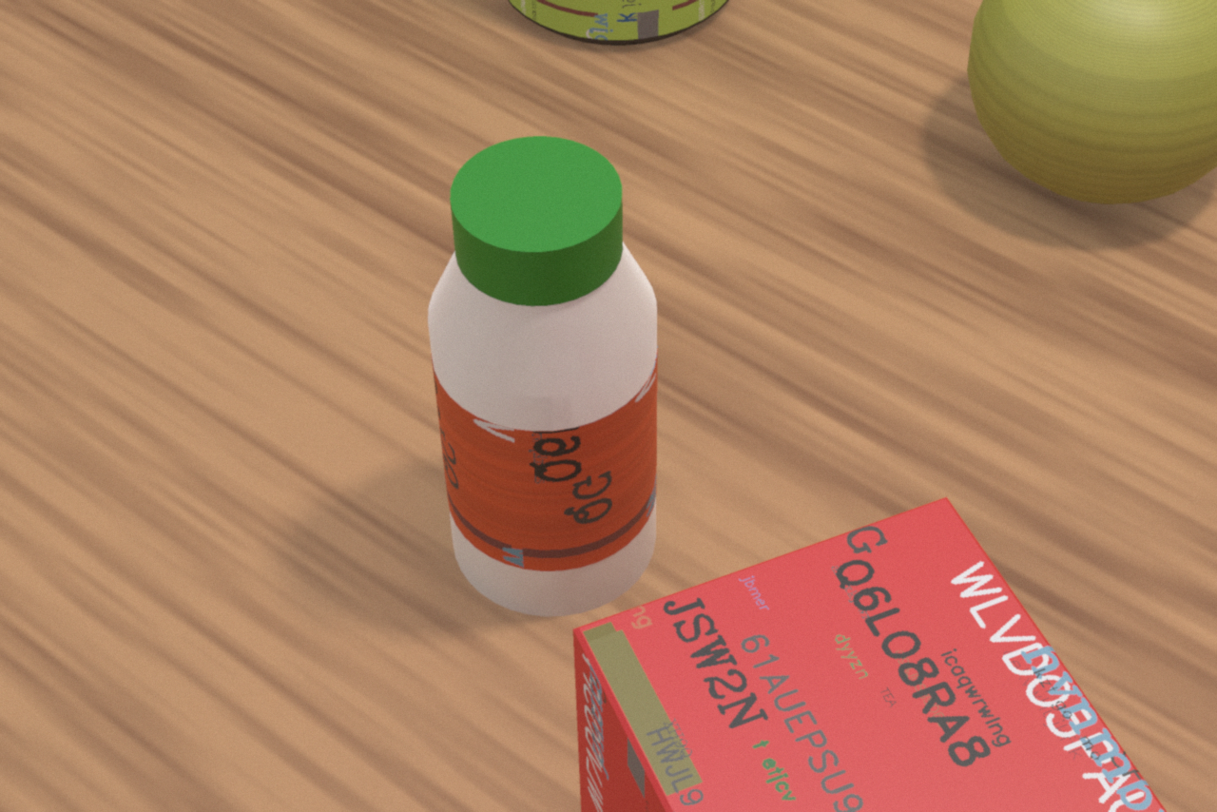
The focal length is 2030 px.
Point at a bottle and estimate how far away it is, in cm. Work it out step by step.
Position in the image: (546, 380)
Endpoints: (434, 378), (656, 373)
Apparent size = √((656 − 434)² + (378 − 373)²) = 222 px
Physical size ≈ 4.1 cm
Distance from the camera = focal length × physical size / apparent size = 2030 × 4.1 / 222 = 37.5 cm
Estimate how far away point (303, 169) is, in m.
0.502
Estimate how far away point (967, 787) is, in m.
0.293
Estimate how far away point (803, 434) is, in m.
0.442
